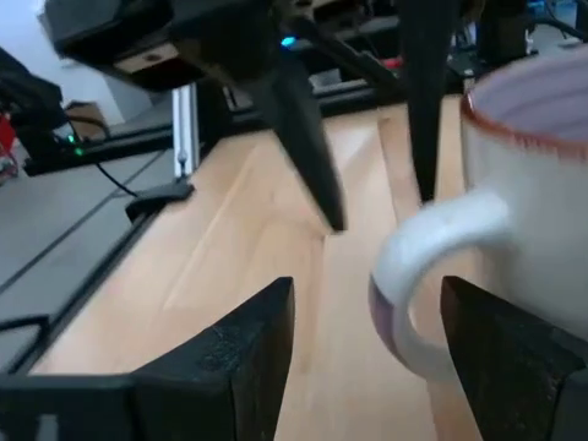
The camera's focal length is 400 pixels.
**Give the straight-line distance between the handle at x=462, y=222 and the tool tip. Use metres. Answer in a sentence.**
Measured at the fingertips, my distance to the handle at x=462, y=222 is 0.033 metres.

